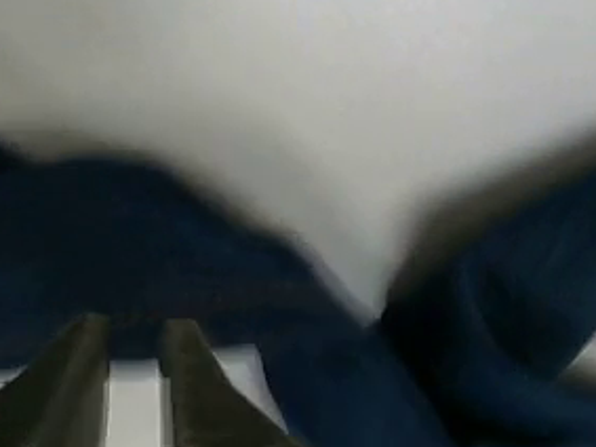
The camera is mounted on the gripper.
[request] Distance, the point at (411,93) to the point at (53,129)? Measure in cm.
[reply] 11.3 cm.
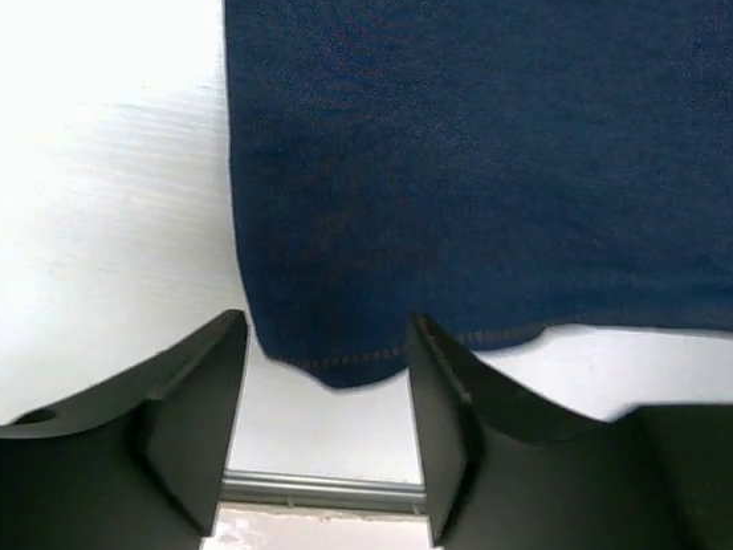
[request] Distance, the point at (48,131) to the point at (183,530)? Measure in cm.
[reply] 20.7 cm.
